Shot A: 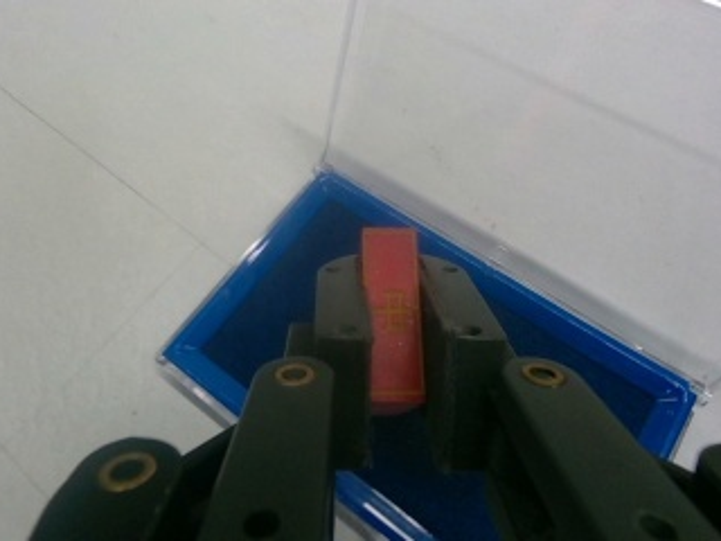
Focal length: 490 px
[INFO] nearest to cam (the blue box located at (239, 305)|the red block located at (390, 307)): The red block
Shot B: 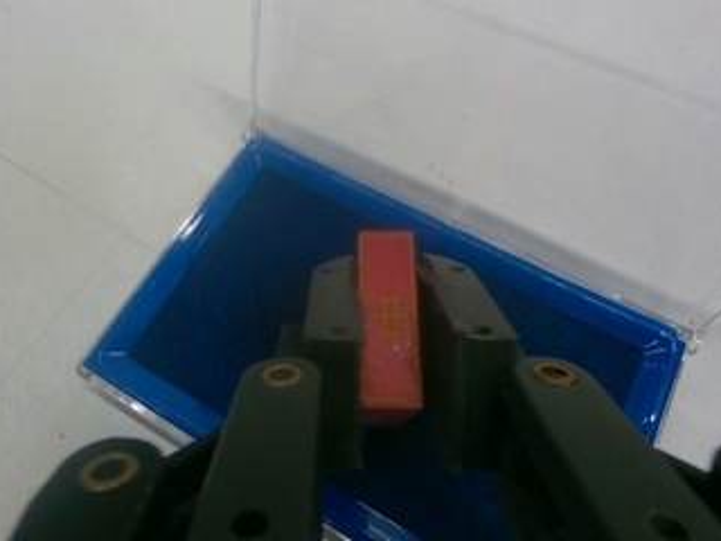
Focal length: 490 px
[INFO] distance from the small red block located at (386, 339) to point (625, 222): 108 millimeters
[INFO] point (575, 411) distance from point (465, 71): 149 millimeters
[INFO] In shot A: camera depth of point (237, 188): 190 millimeters
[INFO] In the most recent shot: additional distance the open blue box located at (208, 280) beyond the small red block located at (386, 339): 43 millimeters
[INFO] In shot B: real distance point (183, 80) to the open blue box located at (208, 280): 90 millimeters
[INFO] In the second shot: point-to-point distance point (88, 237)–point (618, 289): 167 millimeters
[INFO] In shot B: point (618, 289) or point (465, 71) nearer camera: Point (618, 289)
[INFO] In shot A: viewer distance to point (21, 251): 181 millimeters
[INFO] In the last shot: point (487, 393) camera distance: 75 millimeters
